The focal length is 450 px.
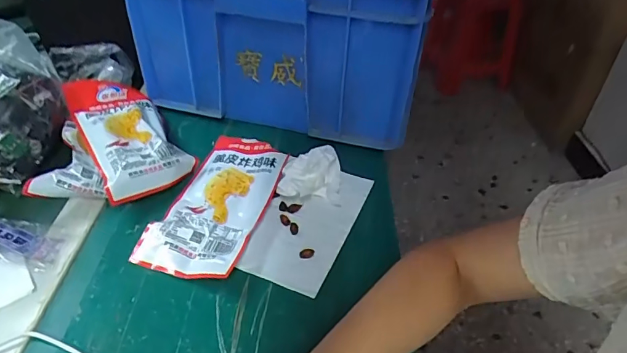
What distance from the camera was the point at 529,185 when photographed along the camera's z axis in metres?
1.56

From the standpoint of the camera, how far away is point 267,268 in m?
0.41

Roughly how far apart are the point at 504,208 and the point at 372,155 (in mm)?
1101

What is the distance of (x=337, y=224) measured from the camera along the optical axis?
1.503ft

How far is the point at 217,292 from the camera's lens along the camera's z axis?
0.39 meters

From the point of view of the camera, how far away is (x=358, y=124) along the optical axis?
0.74 metres

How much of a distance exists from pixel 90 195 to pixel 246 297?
199 millimetres

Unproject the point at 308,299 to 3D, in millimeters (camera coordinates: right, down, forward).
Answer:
(-5, 107, 391)

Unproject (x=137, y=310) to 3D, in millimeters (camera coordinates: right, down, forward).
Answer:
(-146, 111, 373)

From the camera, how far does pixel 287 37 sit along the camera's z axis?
0.49 m

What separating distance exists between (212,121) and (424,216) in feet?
3.21

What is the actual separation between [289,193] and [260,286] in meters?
0.11

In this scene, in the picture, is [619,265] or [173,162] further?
[173,162]

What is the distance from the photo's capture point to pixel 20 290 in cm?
38.3

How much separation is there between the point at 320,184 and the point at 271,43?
17.0 centimetres

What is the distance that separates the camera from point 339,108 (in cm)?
71.2

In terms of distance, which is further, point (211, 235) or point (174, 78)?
point (174, 78)

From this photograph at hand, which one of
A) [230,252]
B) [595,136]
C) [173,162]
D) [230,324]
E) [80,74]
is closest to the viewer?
[230,324]

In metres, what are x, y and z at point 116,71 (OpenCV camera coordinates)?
(-0.260, -0.137, 0.593)

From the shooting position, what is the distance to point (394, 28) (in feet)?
1.51

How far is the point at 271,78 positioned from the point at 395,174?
1.10 m

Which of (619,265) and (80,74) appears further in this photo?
(80,74)

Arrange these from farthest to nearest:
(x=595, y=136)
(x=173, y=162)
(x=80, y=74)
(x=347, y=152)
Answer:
(x=595, y=136)
(x=80, y=74)
(x=347, y=152)
(x=173, y=162)
